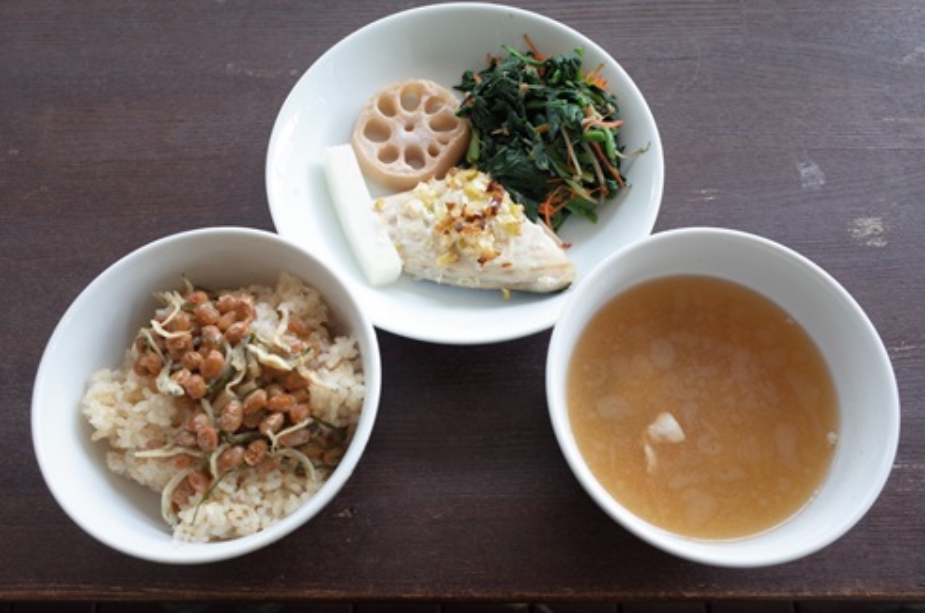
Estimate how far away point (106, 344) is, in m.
0.298
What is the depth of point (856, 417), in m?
0.296
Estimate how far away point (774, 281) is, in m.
0.296
